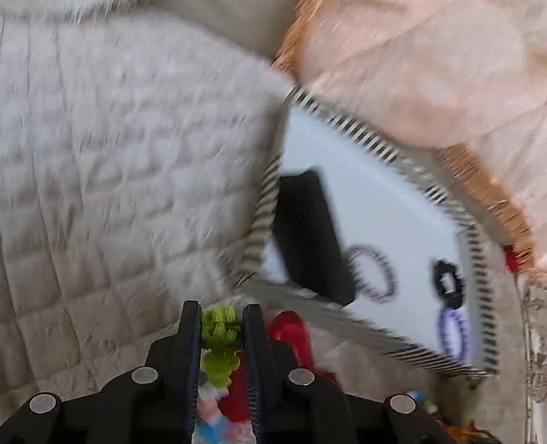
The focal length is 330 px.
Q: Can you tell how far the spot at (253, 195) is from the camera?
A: 27.1 cm
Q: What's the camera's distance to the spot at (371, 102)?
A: 42.9 cm
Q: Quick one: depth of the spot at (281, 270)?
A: 24.4 cm
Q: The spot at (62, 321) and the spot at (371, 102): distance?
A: 43.6 cm
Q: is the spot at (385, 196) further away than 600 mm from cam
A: no
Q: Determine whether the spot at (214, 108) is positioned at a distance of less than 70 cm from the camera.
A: yes
